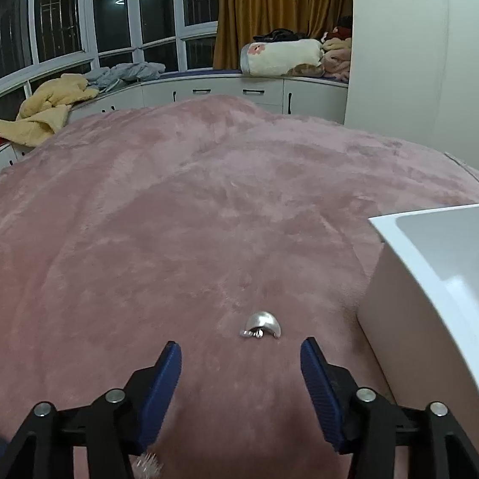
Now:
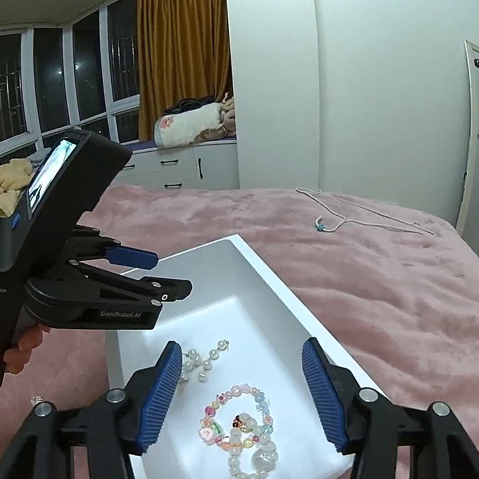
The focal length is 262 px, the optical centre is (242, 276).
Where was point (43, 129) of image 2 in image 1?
[100, 49]
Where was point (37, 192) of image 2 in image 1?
moved
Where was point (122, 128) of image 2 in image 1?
[193, 54]
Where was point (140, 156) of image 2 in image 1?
[218, 80]
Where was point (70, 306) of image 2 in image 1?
moved
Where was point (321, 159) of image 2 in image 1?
[433, 125]
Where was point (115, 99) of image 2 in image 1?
[187, 23]
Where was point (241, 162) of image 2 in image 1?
[350, 105]
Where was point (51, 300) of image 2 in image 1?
moved
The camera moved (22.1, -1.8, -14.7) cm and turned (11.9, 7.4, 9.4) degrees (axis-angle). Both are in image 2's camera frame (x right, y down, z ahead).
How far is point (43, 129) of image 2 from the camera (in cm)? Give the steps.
Match in image 1: (100, 49)
Lens distortion: too large to triangulate
Estimated depth: about 169.9 cm
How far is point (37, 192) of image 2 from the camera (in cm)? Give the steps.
Match in image 1: it moved, so can't triangulate
Estimated depth: about 10.1 cm
